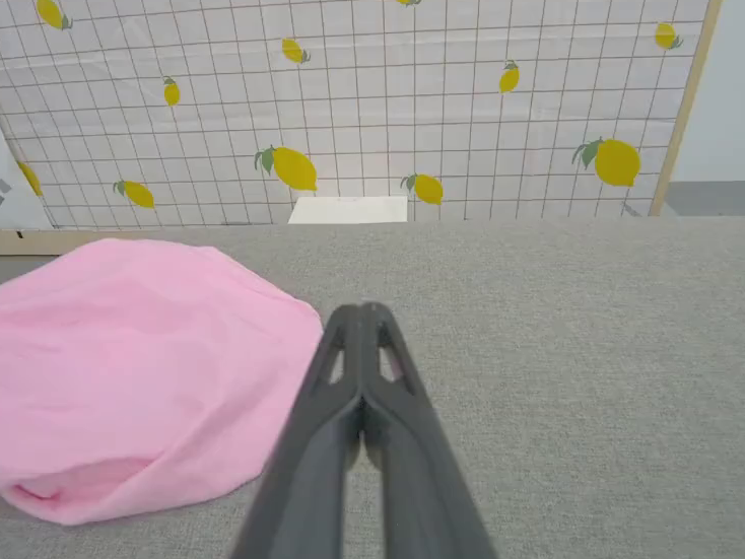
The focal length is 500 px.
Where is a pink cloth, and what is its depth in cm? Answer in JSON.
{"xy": [92, 400], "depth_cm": 25.2}
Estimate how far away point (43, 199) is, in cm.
107.9
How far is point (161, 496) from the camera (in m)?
0.243
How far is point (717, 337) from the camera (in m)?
0.298
